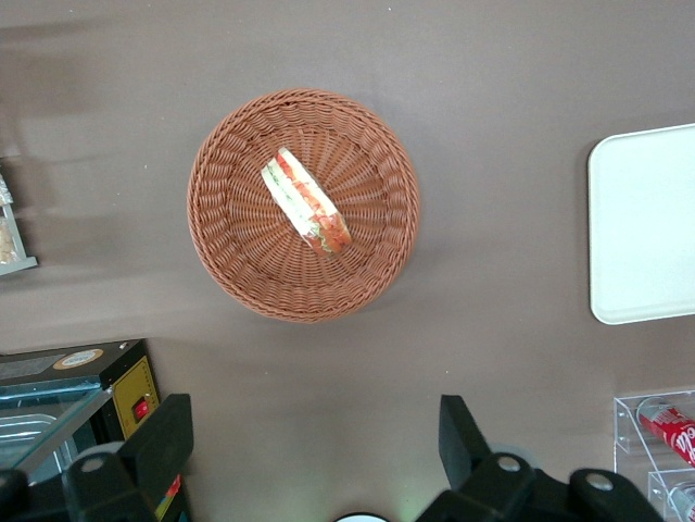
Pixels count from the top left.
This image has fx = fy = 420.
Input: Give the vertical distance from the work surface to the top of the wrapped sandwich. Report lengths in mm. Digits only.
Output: 127
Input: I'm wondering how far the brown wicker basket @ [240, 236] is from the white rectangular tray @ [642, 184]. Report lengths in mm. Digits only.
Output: 552
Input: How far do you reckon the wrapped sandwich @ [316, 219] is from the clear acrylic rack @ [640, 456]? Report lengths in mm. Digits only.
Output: 639
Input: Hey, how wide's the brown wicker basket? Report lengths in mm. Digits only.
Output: 290
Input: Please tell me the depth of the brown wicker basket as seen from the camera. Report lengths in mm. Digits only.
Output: 583
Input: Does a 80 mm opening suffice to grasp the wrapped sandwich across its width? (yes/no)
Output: Yes.
